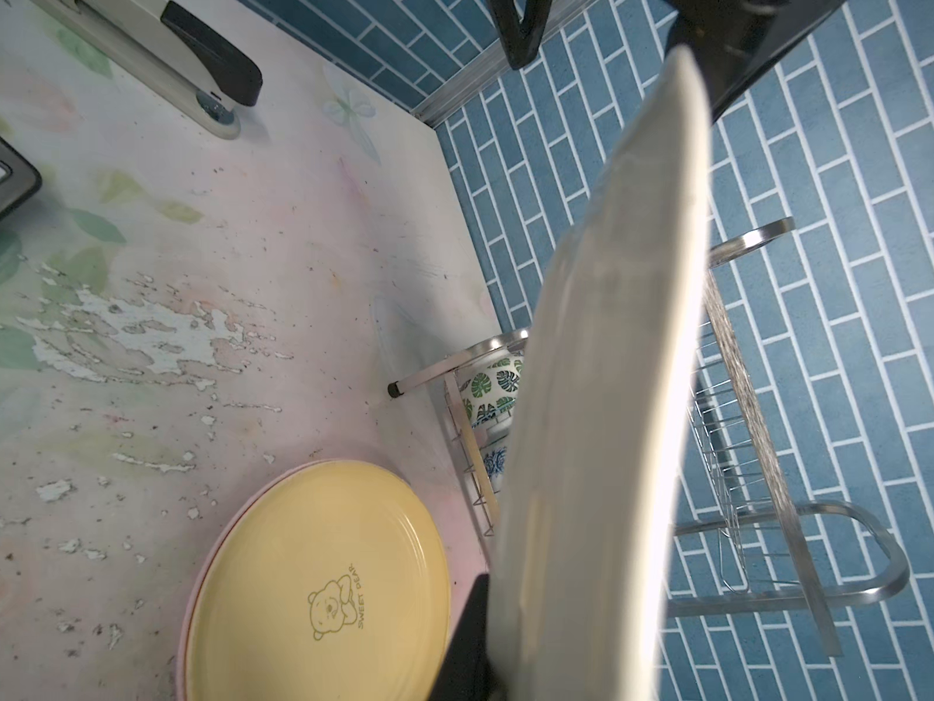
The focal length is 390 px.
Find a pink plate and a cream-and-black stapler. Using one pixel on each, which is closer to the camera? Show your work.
Pink plate: pixel (183, 656), depth ≈ 21.3 cm
Cream-and-black stapler: pixel (191, 60), depth ≈ 29.8 cm
Comparison: 21.3 < 29.8
Closer: pink plate
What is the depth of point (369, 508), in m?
0.336
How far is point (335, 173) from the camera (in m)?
0.457
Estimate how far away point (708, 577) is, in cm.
65.9
